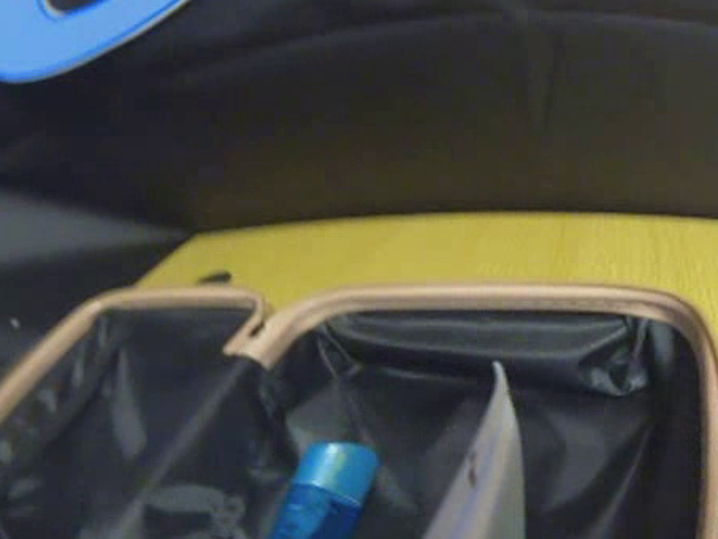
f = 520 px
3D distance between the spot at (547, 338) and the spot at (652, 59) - 223 mm.
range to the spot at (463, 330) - 254 mm.
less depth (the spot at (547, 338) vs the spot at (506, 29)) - The spot at (547, 338).
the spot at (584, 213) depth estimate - 406 mm.
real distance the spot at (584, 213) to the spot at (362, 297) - 237 mm.
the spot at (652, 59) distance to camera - 262 mm.
